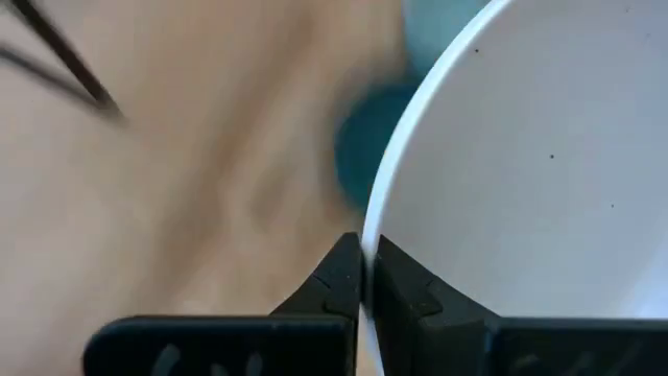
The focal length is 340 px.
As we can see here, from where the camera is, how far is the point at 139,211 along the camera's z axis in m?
0.296

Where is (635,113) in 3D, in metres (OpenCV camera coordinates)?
(0.122, -0.031, 0.136)

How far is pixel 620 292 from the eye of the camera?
0.161m

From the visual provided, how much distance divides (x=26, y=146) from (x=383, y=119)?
12.99 inches

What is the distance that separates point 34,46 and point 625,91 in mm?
414

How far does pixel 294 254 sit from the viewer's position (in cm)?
33.5

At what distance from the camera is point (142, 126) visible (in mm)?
307

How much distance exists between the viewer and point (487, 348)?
0.039 meters

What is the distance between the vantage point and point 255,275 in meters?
0.321

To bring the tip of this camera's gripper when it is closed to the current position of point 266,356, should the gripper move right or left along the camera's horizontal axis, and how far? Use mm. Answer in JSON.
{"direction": "left", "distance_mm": 17}

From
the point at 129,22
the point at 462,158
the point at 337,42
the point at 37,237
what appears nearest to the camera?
the point at 462,158

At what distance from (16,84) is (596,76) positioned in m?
0.399

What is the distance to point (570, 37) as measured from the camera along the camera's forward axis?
114 millimetres

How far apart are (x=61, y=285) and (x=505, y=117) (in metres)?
0.336

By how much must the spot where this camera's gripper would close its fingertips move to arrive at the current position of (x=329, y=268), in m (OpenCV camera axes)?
(-0.012, -0.001, -0.032)

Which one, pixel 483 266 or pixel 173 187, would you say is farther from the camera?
pixel 173 187

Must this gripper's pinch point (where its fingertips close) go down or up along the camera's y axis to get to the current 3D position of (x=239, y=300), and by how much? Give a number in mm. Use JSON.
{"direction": "down", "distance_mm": 83}

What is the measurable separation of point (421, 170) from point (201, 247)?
0.256 metres

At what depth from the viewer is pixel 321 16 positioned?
384mm

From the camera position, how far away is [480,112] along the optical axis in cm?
11.3

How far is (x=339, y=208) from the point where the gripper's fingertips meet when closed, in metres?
0.248

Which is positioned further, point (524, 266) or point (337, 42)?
point (337, 42)

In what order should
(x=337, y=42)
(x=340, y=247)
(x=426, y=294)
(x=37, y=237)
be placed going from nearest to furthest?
(x=426, y=294)
(x=340, y=247)
(x=37, y=237)
(x=337, y=42)

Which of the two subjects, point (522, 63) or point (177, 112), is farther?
point (177, 112)

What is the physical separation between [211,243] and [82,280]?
0.103 meters

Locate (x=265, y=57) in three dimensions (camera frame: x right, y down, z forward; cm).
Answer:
(-7.4, -14.0, 35.5)

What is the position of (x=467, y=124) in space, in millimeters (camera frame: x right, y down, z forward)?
(44, -22, 112)
